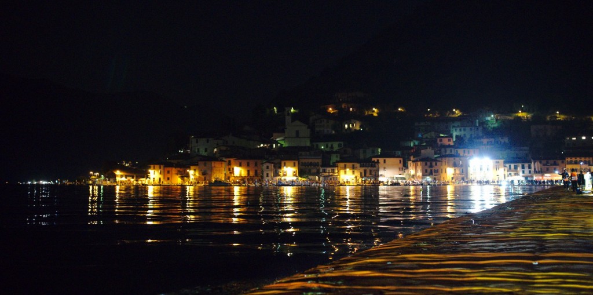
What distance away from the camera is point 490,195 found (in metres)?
45.6

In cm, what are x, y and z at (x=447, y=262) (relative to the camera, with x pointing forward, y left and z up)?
(643, -207, -157)

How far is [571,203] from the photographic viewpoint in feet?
59.5

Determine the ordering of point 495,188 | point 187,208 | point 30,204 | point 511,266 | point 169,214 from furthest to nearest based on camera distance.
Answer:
point 495,188 > point 30,204 > point 187,208 > point 169,214 > point 511,266

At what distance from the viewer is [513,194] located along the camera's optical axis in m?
48.0

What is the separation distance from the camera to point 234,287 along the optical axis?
8.38 metres

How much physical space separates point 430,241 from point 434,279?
409 centimetres

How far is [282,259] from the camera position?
10984 millimetres

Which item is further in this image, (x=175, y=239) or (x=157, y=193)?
(x=157, y=193)

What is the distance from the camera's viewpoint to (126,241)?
14219 millimetres

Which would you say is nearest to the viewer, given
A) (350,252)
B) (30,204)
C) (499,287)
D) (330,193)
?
(499,287)

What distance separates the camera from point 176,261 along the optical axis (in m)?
11.0

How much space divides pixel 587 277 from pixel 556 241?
3071 mm

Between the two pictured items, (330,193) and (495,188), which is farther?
(495,188)

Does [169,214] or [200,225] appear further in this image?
[169,214]

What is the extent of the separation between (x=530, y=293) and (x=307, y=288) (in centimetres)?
230

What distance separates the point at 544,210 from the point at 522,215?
1.97m

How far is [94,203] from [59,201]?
5.48 meters

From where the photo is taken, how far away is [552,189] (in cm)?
4169

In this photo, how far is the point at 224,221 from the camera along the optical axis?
20.5m

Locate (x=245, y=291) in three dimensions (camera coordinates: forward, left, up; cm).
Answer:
(773, 83, -237)

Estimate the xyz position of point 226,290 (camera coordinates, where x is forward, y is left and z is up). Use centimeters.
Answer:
(809, 121, -246)

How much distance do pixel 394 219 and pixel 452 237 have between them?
11.2 metres
